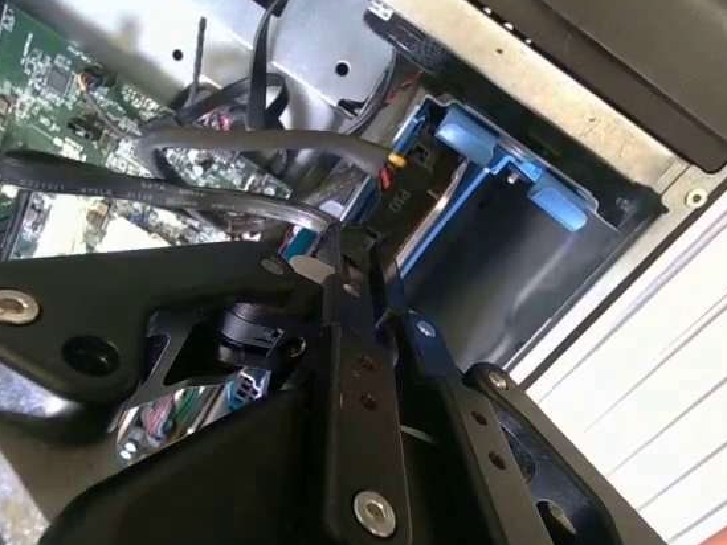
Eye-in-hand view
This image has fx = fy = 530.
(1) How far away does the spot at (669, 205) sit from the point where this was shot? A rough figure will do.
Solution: 14 cm
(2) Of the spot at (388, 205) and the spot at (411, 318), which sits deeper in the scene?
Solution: the spot at (388, 205)
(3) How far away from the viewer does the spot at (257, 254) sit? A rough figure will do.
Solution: 11 cm
